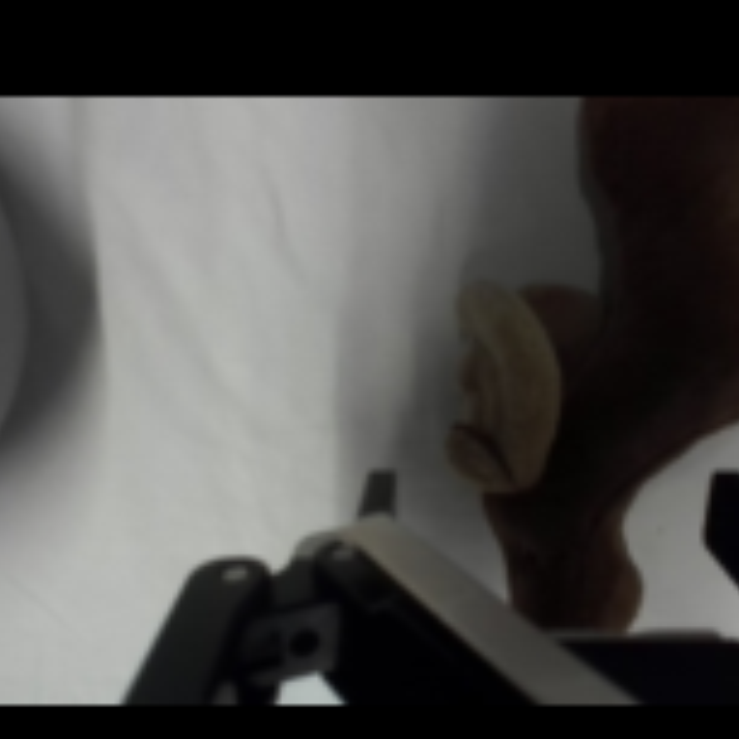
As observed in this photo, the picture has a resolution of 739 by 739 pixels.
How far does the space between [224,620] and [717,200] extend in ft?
0.496

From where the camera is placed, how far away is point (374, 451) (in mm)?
213

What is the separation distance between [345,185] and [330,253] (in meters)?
0.022

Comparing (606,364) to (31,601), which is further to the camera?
(31,601)

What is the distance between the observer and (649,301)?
156 millimetres

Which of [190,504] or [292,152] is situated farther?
[190,504]

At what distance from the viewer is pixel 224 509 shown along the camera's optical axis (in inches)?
8.85

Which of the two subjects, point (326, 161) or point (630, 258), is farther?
point (326, 161)

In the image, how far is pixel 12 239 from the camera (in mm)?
198

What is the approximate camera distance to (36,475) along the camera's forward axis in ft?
0.761

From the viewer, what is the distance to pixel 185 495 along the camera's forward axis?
8.89 inches

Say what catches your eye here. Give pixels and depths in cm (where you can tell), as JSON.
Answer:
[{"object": "tan antlers", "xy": [509, 388]}, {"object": "deer", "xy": [702, 321], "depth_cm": 15.0}]

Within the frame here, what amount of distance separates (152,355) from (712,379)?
182 mm

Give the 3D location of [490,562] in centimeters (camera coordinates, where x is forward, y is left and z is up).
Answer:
(21.5, -4.6, -7.4)

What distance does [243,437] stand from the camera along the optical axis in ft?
0.717

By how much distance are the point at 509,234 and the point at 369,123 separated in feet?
0.188

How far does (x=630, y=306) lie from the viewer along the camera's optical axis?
0.157 meters

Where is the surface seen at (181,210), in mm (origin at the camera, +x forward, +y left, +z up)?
(207, 62, 53)
